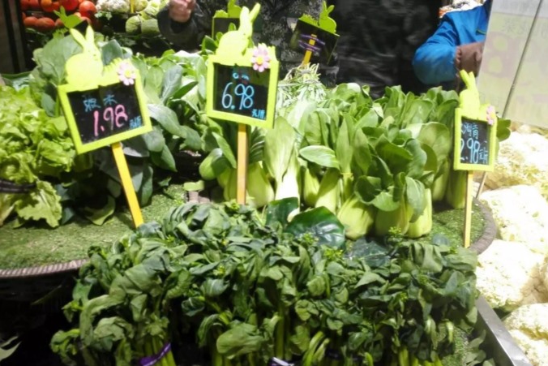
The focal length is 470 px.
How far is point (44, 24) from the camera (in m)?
2.81
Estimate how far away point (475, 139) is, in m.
1.28
